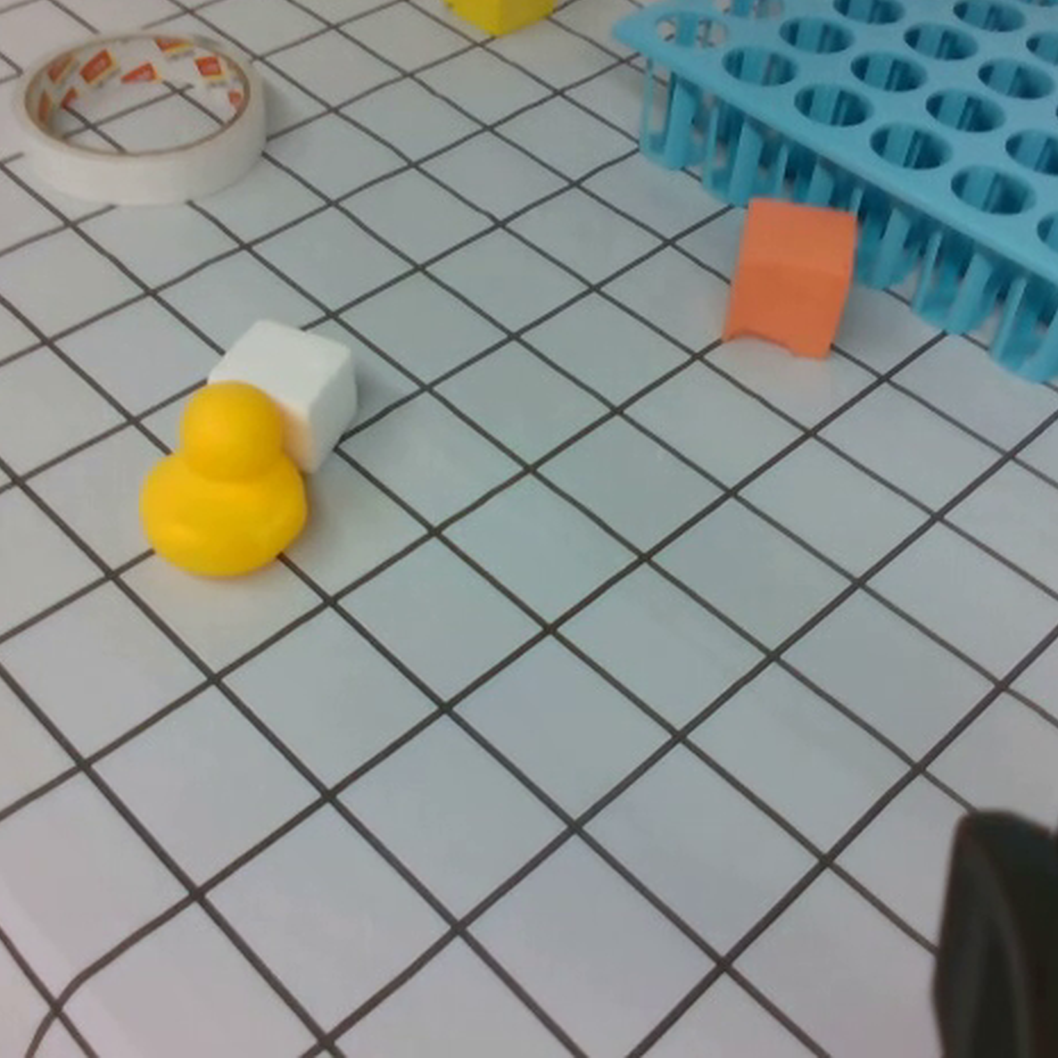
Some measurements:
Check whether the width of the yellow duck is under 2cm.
Nope.

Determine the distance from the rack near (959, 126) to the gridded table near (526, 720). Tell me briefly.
Close to 29.6cm.

